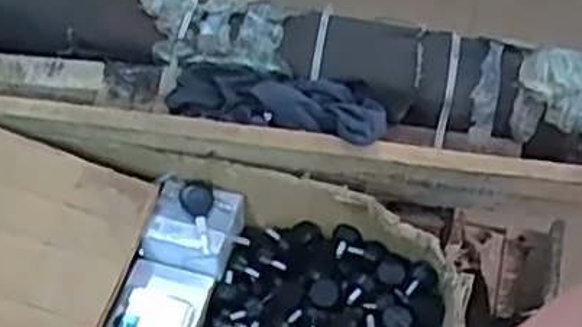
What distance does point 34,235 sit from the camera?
31.56 inches

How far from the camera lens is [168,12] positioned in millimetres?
948

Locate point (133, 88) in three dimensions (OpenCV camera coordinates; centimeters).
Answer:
(-17.1, -8.1, 91.2)

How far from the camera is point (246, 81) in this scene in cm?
89.0

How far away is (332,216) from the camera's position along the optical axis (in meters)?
0.864

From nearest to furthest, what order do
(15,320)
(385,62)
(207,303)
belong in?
(15,320), (207,303), (385,62)

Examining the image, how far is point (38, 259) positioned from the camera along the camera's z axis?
0.785 meters

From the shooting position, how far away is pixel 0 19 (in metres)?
1.000

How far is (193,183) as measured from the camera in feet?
2.859

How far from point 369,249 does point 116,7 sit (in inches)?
15.73

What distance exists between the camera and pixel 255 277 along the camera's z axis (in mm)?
863

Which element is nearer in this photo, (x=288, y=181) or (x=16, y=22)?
(x=288, y=181)

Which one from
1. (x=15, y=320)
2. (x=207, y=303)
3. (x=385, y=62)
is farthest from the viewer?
(x=385, y=62)

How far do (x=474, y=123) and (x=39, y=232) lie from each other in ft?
1.489

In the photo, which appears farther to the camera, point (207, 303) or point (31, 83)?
point (31, 83)

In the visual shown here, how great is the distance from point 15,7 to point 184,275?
40.2cm

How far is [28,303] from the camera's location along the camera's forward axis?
0.755 meters

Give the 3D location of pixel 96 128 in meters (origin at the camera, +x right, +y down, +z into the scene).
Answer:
(-0.199, -0.036, 0.855)

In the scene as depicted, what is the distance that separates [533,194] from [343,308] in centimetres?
22.7

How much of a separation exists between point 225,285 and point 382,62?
29.0 cm

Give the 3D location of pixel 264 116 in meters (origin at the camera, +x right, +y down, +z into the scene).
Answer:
(-0.027, -0.048, 0.860)

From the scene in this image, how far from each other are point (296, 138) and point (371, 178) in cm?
9.3

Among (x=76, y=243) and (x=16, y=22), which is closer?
(x=76, y=243)
